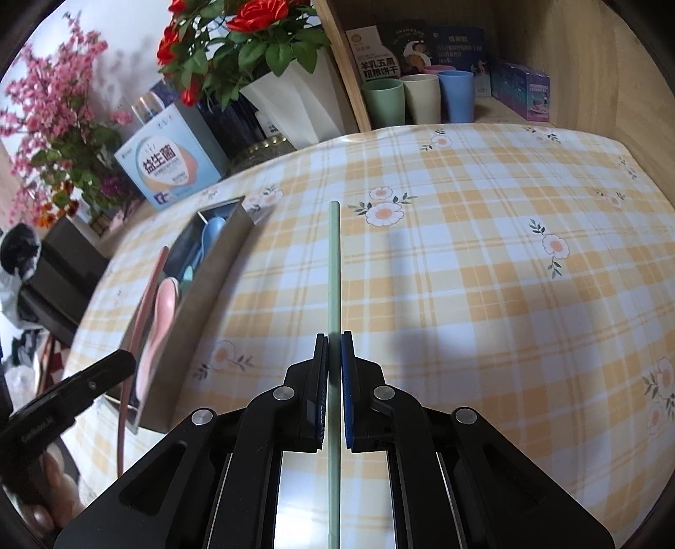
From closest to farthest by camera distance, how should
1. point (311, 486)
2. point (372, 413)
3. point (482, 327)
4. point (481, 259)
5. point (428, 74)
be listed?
1. point (372, 413)
2. point (311, 486)
3. point (482, 327)
4. point (481, 259)
5. point (428, 74)

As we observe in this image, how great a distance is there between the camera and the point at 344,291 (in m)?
0.214

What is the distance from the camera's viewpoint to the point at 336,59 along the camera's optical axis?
0.270 meters

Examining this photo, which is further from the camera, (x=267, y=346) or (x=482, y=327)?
(x=267, y=346)

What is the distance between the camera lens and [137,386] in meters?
0.198

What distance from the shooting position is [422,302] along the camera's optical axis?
0.609 ft

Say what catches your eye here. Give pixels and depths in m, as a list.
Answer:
- green chopstick (334, 262): 0.153 m
- checked tablecloth (464, 262): 0.194 m

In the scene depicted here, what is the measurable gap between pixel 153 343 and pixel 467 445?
27.6cm

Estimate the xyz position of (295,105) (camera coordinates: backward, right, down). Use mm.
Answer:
(-339, -58, -273)

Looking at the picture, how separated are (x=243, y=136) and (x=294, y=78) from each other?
0.353m

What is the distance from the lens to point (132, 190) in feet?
2.495

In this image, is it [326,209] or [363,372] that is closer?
[363,372]

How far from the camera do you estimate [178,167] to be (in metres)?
0.513

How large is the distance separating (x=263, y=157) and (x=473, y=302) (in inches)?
21.62

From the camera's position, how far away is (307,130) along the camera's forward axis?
1.264ft

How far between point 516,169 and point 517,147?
7.0cm

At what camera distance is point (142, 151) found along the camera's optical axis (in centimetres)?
46.2

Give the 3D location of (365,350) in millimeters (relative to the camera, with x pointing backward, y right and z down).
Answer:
(-178, 23, 49)
